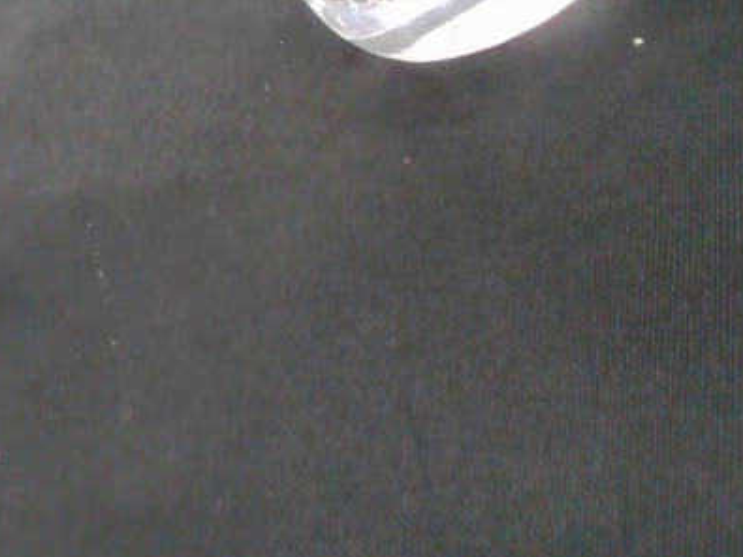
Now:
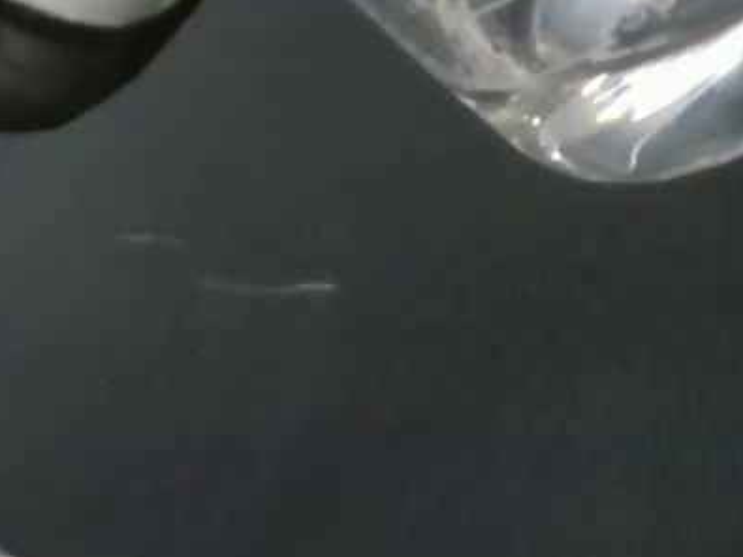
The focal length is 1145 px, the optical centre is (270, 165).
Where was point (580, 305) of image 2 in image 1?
out of view
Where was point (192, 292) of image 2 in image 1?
out of view
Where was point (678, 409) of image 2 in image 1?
out of view
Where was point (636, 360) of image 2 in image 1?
out of view
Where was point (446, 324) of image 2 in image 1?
out of view
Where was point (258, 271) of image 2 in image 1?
out of view
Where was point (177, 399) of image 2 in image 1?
out of view
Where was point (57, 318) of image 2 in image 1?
out of view
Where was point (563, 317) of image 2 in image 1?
out of view
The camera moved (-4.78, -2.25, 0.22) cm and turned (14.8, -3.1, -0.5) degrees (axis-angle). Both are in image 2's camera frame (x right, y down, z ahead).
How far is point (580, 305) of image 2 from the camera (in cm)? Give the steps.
Same point in image 1: out of view, so can't triangulate
Depth ~ 24.0 cm
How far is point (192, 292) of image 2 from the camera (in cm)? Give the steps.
Same point in image 1: out of view, so can't triangulate
Depth ~ 33.5 cm
